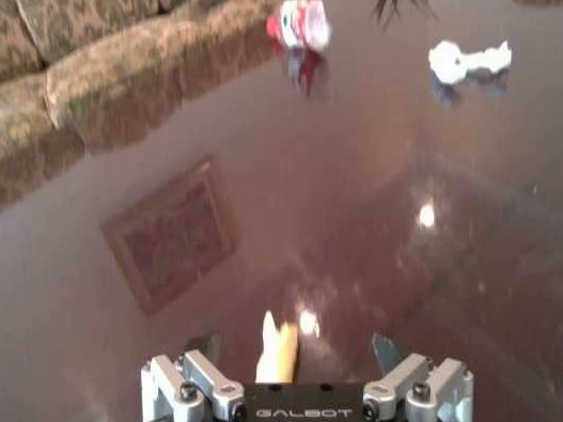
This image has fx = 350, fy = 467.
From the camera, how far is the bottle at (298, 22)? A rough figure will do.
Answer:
26 inches
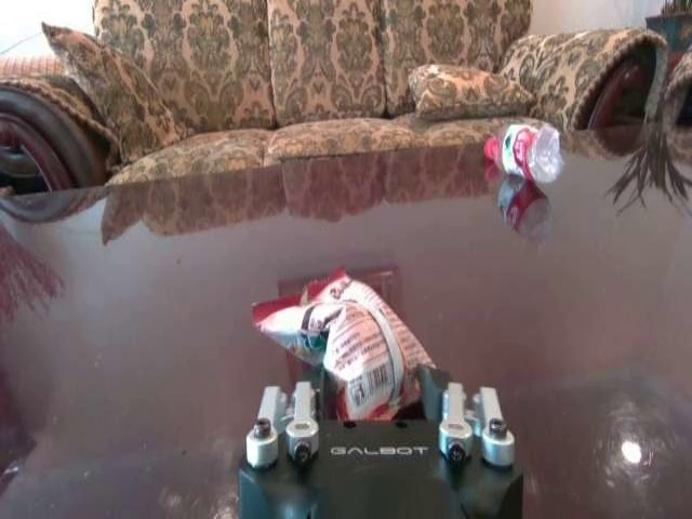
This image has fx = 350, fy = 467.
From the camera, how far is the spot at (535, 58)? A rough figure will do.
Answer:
58 inches
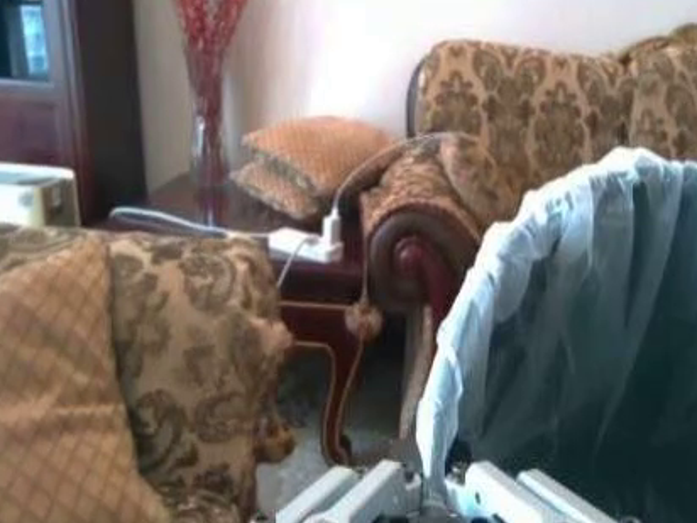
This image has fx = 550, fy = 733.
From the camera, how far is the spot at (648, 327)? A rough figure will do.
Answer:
9 inches
